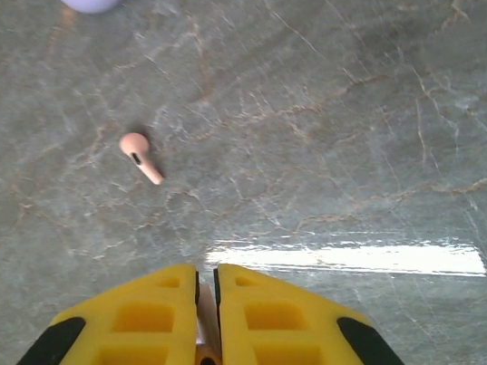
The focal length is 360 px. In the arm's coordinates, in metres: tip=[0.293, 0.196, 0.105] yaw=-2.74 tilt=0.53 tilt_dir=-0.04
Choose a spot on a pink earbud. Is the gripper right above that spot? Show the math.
Pink earbud: at (140, 156)
Where the gripper would land: (296, 179)
Gap right in the picture: about -0.082 m
Gap up in the picture: about 0.006 m
Picture right, in the arm's axes = (cos(yaw), sin(yaw)) = (cos(-2.74), sin(-2.74)) = (-0.920, -0.391)
Picture up, in the arm's axes = (-sin(yaw), cos(yaw)) = (0.391, -0.920)
Move = gap right * picture right + gap up * picture up = -0.082 * (-0.920, -0.391) + 0.006 * (0.391, -0.920) = (0.078, 0.027) m
New position = tip + move = (0.293, 0.196) + (0.078, 0.027) = (0.371, 0.223) m
Distance to move = sqrt(0.078^2 + 0.027^2) = 0.083 m
Lined up (within 0.02 m)? 0.083 >= 0.02, so no
